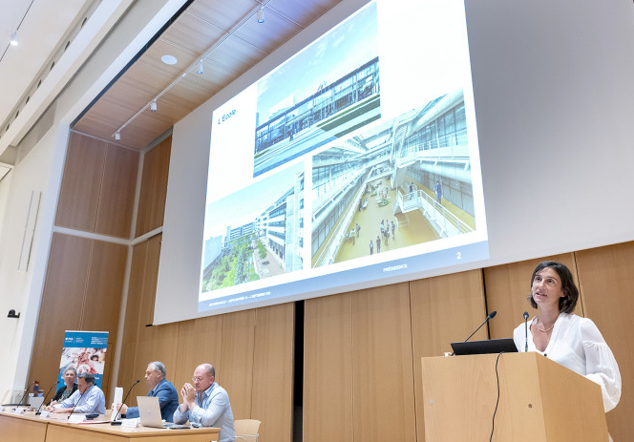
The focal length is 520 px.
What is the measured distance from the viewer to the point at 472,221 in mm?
4216

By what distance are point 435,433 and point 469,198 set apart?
103 inches

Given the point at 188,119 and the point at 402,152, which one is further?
the point at 188,119

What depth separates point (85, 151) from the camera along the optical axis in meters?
9.73

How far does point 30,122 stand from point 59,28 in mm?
3062

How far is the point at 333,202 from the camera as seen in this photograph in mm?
5402

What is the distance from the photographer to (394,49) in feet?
17.0

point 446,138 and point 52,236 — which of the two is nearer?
point 446,138

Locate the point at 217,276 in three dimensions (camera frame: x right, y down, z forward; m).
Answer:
(-1.31, 0.73, 6.83)

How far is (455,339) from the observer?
14.7ft

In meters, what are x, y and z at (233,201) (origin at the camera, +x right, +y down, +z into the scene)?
(-1.10, -0.25, 6.86)

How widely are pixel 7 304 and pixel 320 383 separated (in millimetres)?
7039

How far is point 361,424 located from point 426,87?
3223mm

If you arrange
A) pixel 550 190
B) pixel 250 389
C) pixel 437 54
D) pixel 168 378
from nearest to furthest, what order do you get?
pixel 550 190, pixel 437 54, pixel 250 389, pixel 168 378

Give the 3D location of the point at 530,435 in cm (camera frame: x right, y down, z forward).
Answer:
(68, 68, 167)

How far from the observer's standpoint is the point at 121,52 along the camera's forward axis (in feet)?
24.6

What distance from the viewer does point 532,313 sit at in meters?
3.97

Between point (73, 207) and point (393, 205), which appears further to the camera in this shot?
point (73, 207)

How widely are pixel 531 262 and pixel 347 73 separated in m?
2.82

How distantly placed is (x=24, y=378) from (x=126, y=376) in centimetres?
157

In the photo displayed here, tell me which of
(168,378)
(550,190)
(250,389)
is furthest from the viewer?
(168,378)

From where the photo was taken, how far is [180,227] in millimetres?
7868

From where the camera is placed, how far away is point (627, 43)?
3645mm
